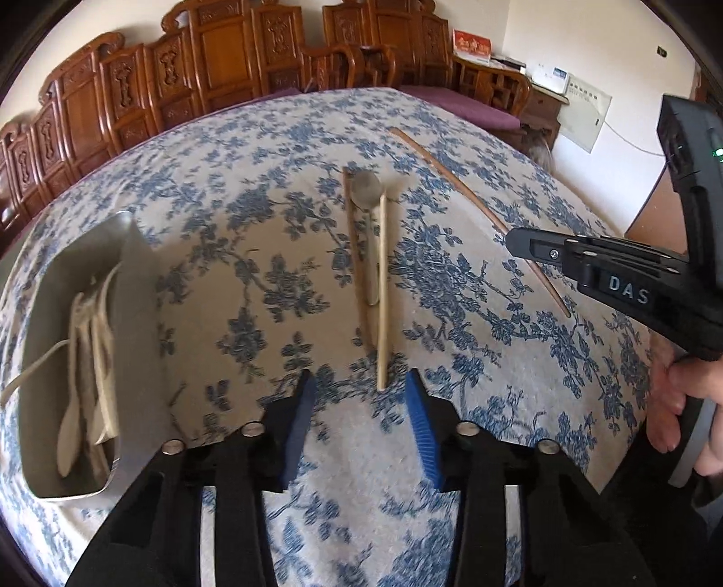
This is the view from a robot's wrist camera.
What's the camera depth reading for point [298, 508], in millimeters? 108 mm
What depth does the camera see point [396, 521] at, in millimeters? 106 mm
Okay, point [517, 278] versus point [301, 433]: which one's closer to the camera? point [301, 433]
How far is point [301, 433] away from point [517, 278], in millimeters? 194 mm
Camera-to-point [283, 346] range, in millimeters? 158 mm
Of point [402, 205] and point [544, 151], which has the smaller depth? point [402, 205]
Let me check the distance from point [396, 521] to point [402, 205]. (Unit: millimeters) 240 mm
